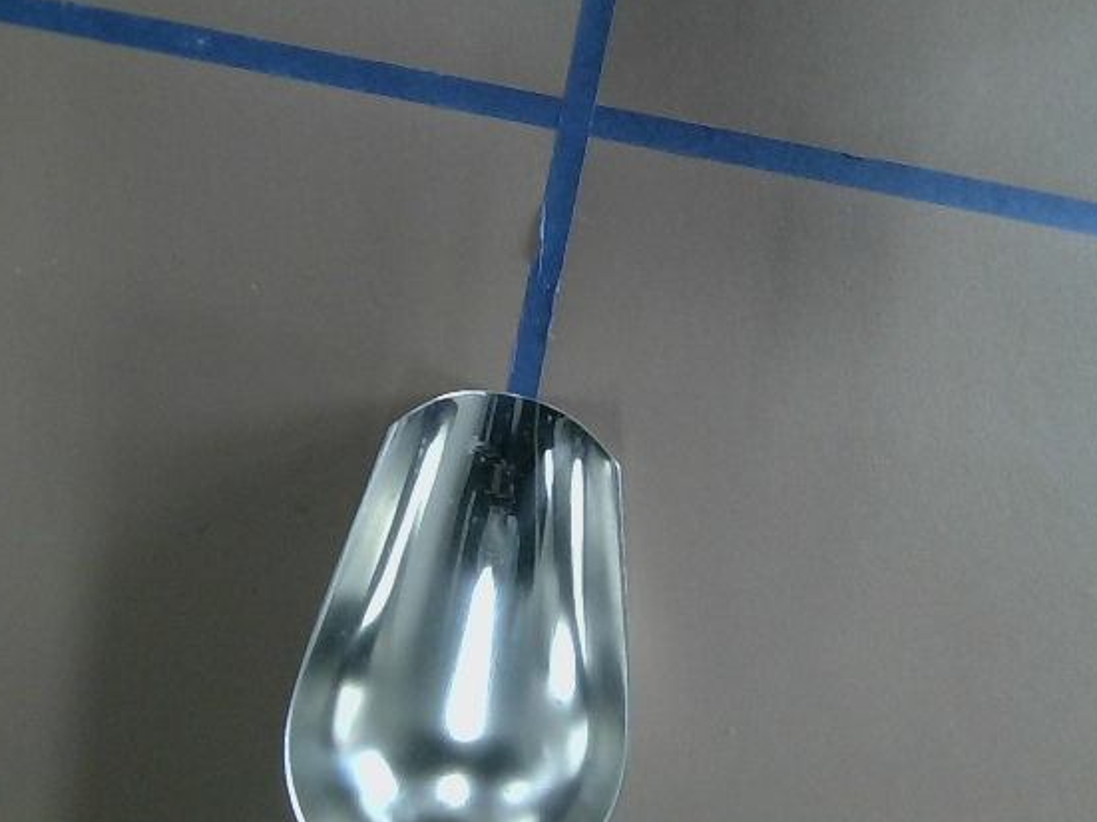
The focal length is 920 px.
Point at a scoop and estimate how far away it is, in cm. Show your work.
Pixel: (470, 651)
Endpoints: (313, 629), (626, 629)
Apparent size = 626 - 313 = 313 px
Real size ≈ 9.4 cm
Depth = focal length * real size / apparent size = 920 * 9.4 / 313 = 27.6 cm
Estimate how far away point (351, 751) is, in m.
0.267
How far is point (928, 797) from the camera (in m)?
0.310
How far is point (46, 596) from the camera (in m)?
0.298
